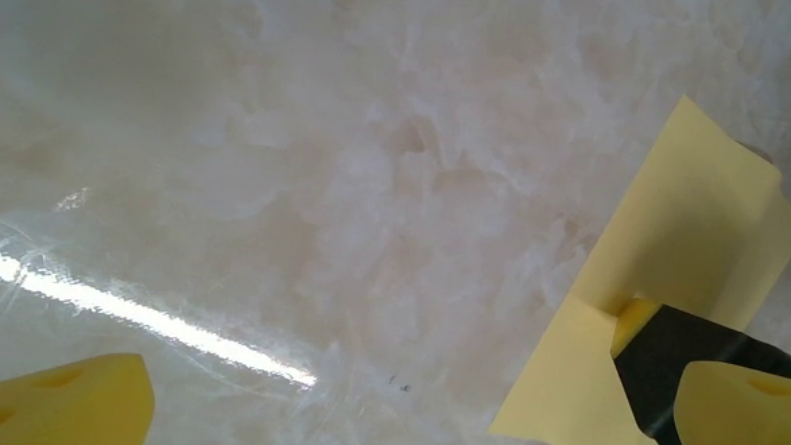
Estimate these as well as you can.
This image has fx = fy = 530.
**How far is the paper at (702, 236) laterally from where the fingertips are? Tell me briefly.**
Roughly 16.1 cm right for the paper at (702, 236).

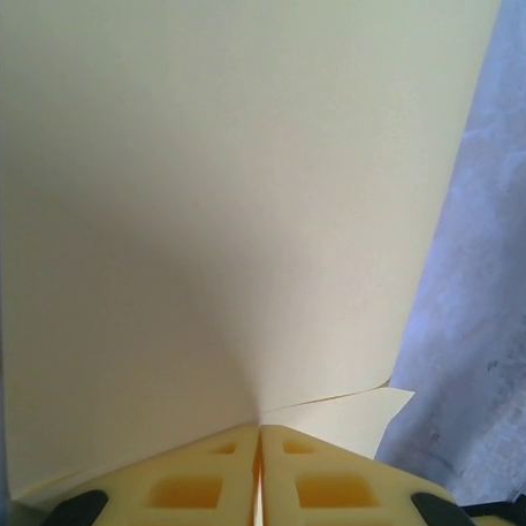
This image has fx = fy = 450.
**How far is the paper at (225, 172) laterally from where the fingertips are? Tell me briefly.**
Roughly 0.5 cm left for the paper at (225, 172).

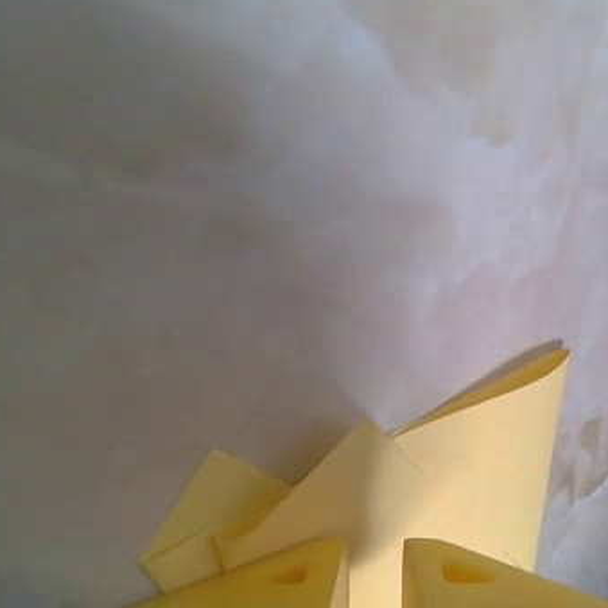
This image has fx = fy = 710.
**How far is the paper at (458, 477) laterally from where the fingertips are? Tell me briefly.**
Roughly 1.3 cm right for the paper at (458, 477).

